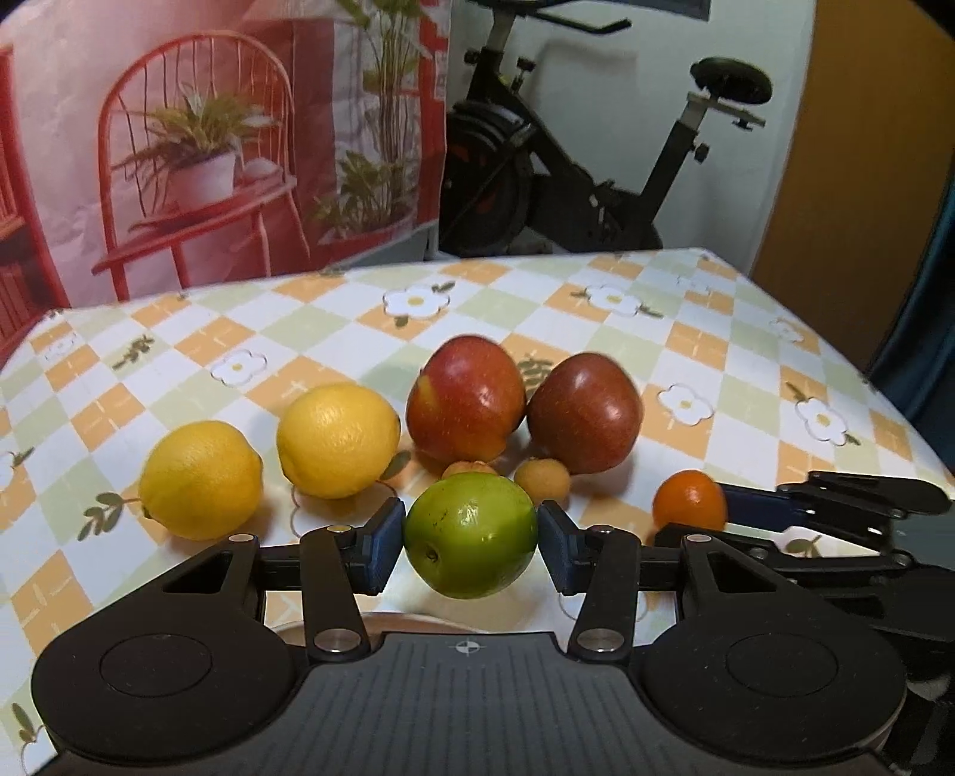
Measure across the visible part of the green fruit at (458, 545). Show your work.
Real size ≈ 4.4 cm
Endpoints: (422, 579), (522, 488)
Size in pixels = √((522 - 422)² + (579 - 488)²) = 135 px
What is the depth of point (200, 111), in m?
0.539
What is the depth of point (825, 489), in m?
0.158
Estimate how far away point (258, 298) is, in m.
0.366
